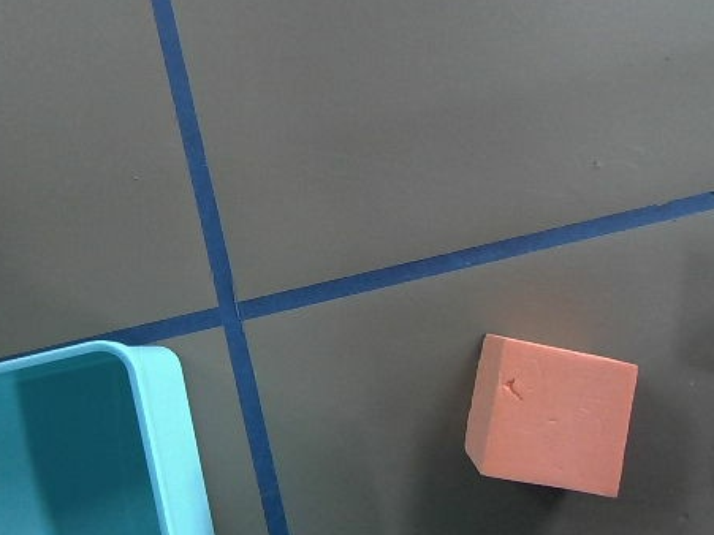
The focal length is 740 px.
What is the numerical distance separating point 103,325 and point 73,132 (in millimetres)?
100

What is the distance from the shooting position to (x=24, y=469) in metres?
0.38

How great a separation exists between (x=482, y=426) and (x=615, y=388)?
0.205 feet

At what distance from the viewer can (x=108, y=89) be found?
38.6 cm

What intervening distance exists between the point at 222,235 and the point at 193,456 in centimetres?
11.0

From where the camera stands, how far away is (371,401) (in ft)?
1.26

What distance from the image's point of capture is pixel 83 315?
15.09 inches

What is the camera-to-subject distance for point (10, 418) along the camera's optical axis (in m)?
0.38

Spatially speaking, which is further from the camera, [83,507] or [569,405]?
[83,507]

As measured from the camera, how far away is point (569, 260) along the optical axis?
385 millimetres

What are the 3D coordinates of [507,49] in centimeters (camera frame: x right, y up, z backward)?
(8.1, 11.7, -38.8)

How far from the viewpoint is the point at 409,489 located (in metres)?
0.38

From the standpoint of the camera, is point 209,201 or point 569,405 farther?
point 209,201

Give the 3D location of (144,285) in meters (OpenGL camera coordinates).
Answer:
(-0.107, -0.009, -0.384)

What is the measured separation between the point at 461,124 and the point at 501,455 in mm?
171

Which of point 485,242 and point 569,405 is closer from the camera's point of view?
point 569,405

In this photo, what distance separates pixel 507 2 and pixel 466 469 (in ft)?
0.82

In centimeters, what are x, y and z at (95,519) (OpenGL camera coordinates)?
(-12.8, -12.4, -37.8)

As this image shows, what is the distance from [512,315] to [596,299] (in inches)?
1.81

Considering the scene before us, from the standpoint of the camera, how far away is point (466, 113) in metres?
0.39

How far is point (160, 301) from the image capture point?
38.4 centimetres
